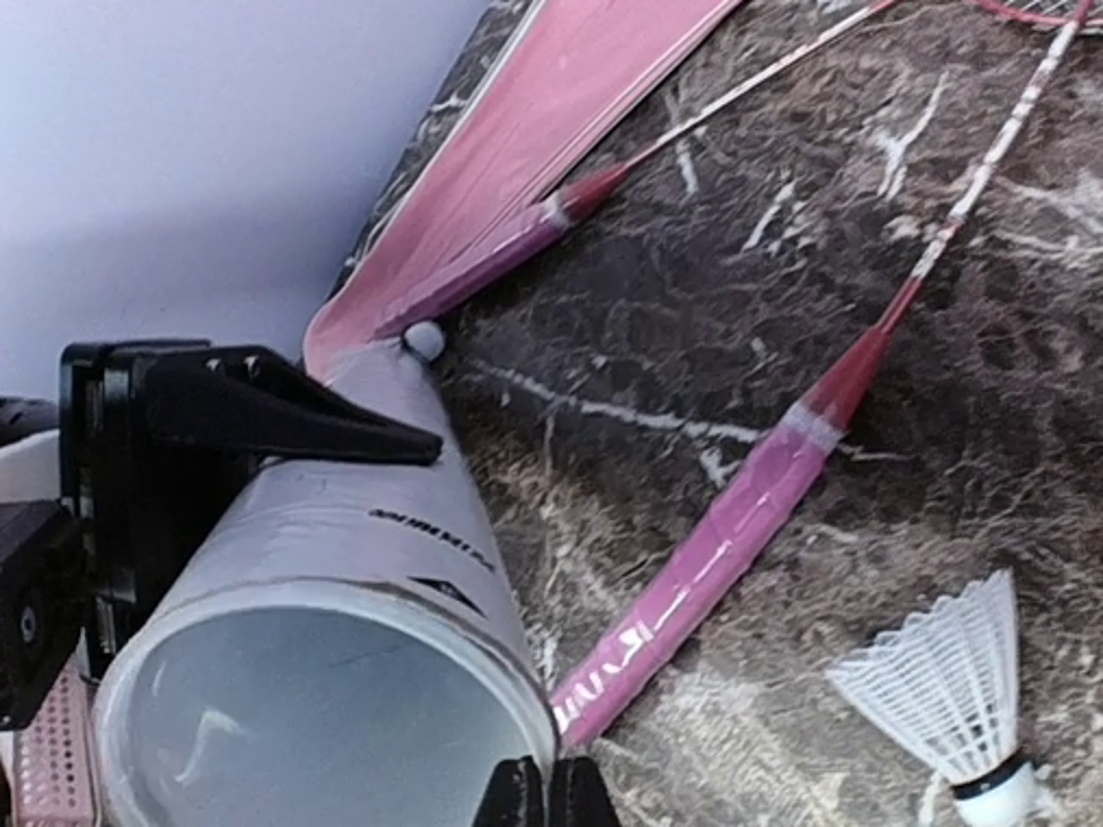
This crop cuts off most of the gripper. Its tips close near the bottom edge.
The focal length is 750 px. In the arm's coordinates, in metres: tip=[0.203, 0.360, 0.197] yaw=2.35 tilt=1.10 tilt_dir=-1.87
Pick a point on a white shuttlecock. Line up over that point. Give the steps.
White shuttlecock: at (934, 682)
Spot straight below the gripper: (893, 742)
Offset right in the picture ≈ 0.018 m
Offset up in the picture ≈ 0.016 m
Picture right, in the arm's axes = (cos(yaw), sin(yaw)) = (cos(2.35), sin(2.35)) = (-0.703, 0.711)
Picture up, in the arm's axes = (-sin(yaw), cos(yaw)) = (-0.711, -0.703)
Move = offset right × picture right + offset up × picture up = 0.018 × (-0.703, 0.711) + 0.016 × (-0.711, -0.703) = (-0.024, 0.002) m
New position = tip + move = (0.203, 0.360) + (-0.024, 0.002) = (0.179, 0.362) m
Length of the move = √((-0.024)² + 0.002²) = 0.024 m
Lined up already (within 0.02 m)? 0.024 ≥ 0.02, so no
